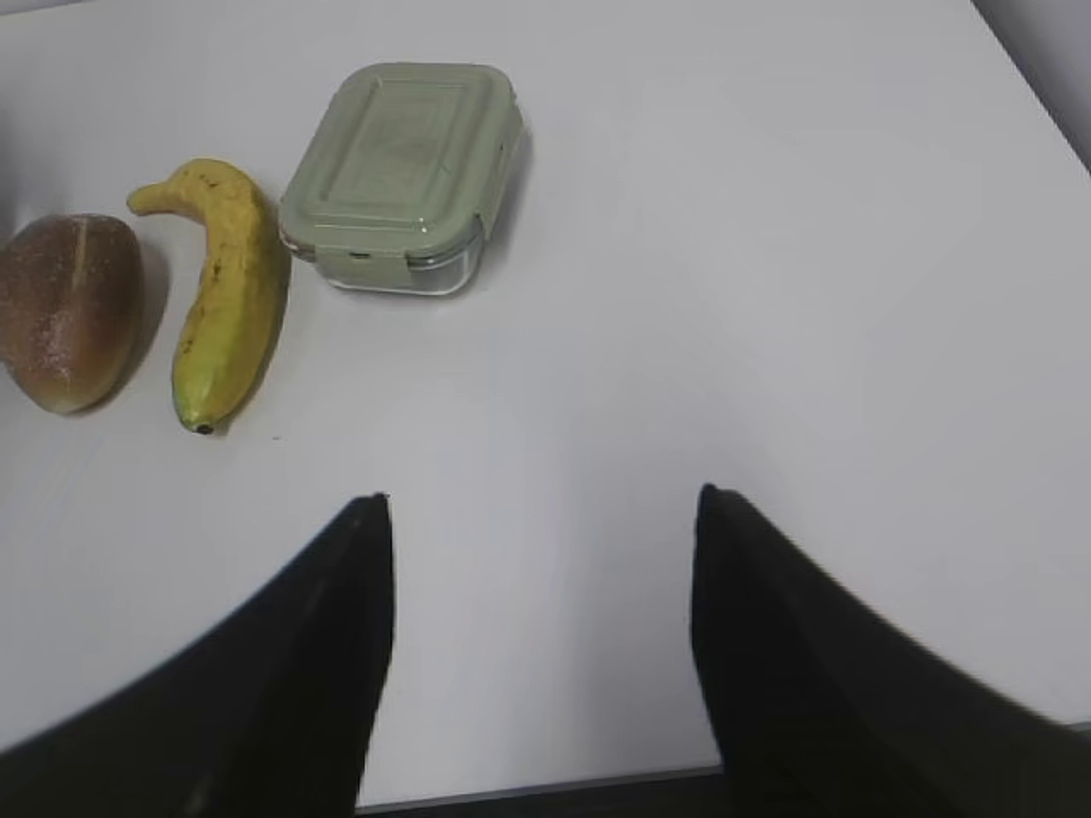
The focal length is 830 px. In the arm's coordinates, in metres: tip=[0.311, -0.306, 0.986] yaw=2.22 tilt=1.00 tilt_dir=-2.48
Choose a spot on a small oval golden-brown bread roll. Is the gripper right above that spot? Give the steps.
Small oval golden-brown bread roll: at (67, 309)
Spot straight below the gripper: (549, 778)
Offset right in the picture ≈ -0.226 m
Offset up in the picture ≈ 0.207 m
Picture right, in the arm's axes = (cos(yaw), sin(yaw)) = (cos(2.22), sin(2.22)) = (-0.605, 0.797)
Picture up, in the arm's axes = (-sin(yaw), cos(yaw)) = (-0.797, -0.605)
Move = offset right × picture right + offset up × picture up = -0.226 × (-0.605, 0.797) + 0.207 × (-0.797, -0.605) = (-0.028, -0.305) m
Goal = tip + move = (0.311, -0.306) + (-0.028, -0.305) = (0.283, -0.611) m
Length of the move = √((-0.028)² + (-0.305)²) = 0.306 m
Lined up (within 0.02 m)? 0.306 ≥ 0.02, so no
